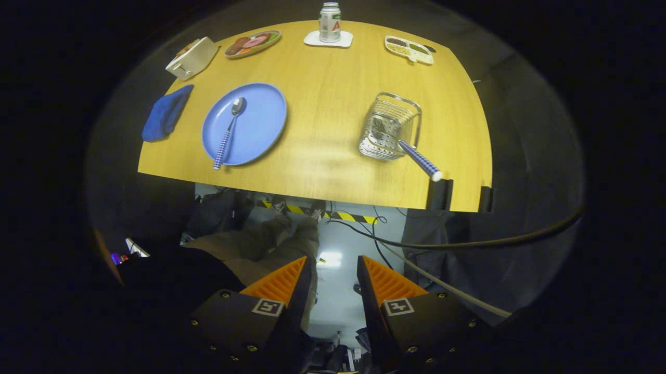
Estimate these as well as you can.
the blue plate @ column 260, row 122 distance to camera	295 mm.
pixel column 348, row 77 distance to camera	303 mm.
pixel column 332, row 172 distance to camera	319 mm.
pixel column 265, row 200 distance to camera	1050 mm.
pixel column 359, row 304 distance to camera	1048 mm.
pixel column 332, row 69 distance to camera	299 mm.
